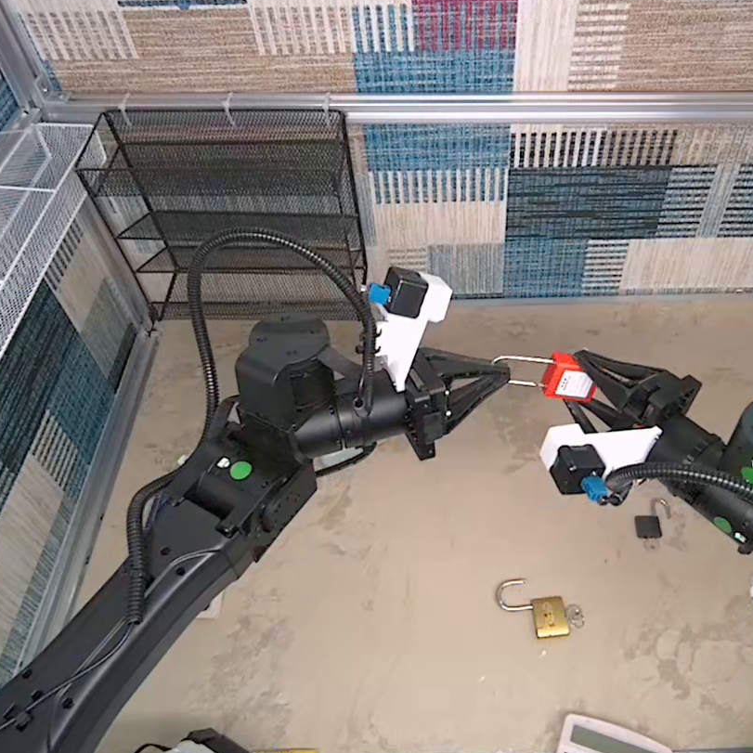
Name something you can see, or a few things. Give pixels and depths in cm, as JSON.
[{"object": "small black padlock", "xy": [653, 525], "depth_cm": 95.3}, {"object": "black wire mesh shelf", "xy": [167, 177], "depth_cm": 106.2}]
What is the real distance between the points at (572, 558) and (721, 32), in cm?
71.9
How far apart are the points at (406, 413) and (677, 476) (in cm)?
22.2
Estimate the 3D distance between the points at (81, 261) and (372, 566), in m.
0.652
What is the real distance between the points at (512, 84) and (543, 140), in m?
0.107
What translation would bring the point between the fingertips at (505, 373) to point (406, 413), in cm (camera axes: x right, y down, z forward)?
-8.5, 3.3, -5.1
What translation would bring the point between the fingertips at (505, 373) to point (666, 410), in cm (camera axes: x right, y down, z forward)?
12.3, 2.9, -6.7
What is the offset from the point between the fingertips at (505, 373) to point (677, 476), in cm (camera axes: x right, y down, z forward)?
13.2, 8.2, -6.8
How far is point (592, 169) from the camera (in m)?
1.091
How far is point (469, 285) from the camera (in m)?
1.257
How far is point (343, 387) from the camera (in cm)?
58.1
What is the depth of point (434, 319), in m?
0.556
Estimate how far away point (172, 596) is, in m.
0.454
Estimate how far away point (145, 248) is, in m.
1.163
